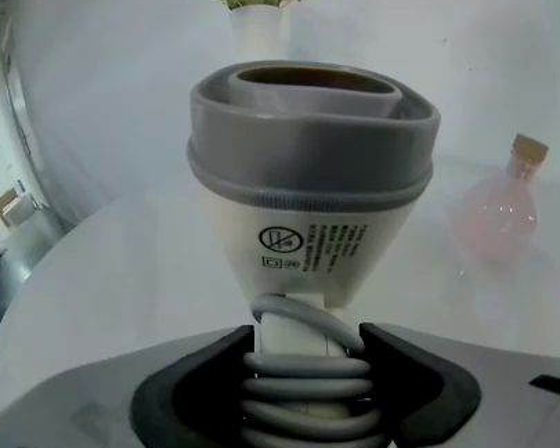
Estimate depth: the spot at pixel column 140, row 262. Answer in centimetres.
The spot at pixel column 140, row 262 sits about 16.4 centimetres away.
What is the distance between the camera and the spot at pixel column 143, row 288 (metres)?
It's 0.142 metres away.
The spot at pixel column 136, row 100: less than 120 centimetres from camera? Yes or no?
Yes
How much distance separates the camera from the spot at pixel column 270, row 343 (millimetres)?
Close to 83 millimetres.
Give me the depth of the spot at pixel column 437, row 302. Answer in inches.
Depth: 4.4 inches.
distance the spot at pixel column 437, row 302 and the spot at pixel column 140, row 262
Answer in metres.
I'd say 0.232 metres.
